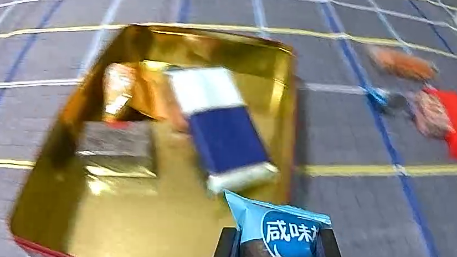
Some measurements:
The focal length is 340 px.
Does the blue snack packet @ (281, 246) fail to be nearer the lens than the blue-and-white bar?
no

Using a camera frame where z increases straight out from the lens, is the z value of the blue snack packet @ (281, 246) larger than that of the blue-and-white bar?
no

